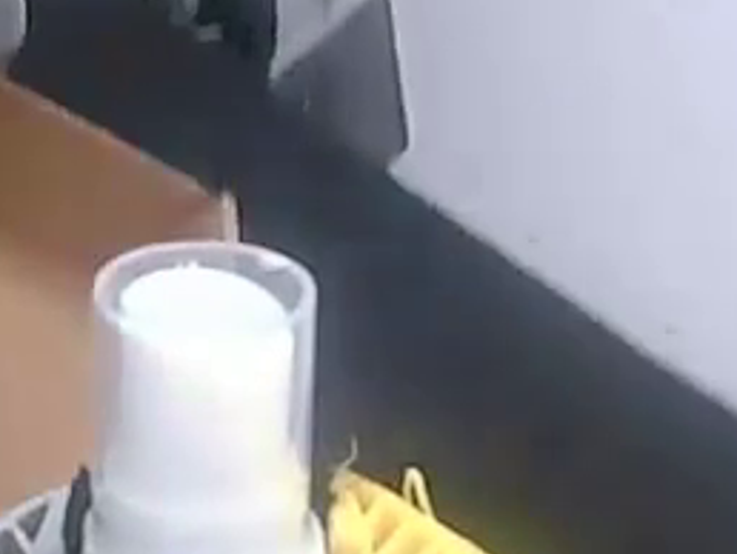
Input: Can you tell me which is farther away, the surface at (4, 52) or the surface at (138, 452)?
Output: surface at (4, 52)
Input: what is distance of the surface at (429, 304) to the camera
Give it in millimeters. Leave out the unit.
Output: 561
Input: Please tell me the depth of the surface at (35, 289) as seen from the camera. Give it in millimeters. Leave out the unit.
Output: 390
Input: Camera distance of the surface at (704, 524)? Give it in millimeters. Leave out the unit.
Output: 636
